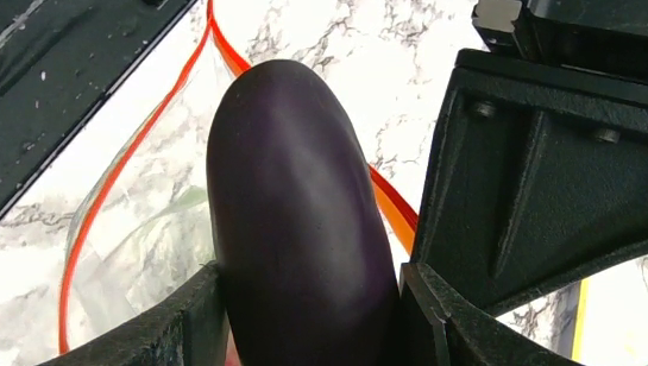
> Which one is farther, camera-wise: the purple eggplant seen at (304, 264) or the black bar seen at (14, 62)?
The black bar
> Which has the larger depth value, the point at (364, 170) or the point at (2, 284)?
The point at (2, 284)
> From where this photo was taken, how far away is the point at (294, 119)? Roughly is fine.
12cm
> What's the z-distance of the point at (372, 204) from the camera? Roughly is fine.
13cm
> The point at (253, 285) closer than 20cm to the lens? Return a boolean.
True
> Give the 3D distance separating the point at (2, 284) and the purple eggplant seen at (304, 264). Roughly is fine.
24cm
